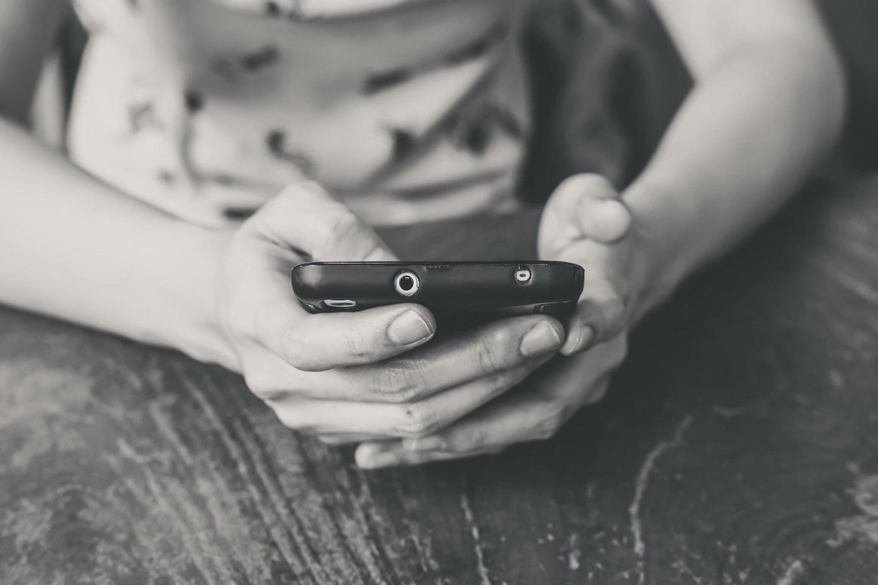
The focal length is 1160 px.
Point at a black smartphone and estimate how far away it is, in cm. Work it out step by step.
Pixel: (442, 288)
Edges: (292, 285), (579, 288)
Apparent size = √((579 - 292)² + (288 - 285)²) = 287 px
Actual size ≈ 6.5 cm
Depth = focal length · actual size / apparent size = 1160 · 6.5 / 287 = 26.3 cm
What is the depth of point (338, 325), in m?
0.272
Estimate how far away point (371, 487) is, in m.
0.318
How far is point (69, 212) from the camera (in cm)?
36.0
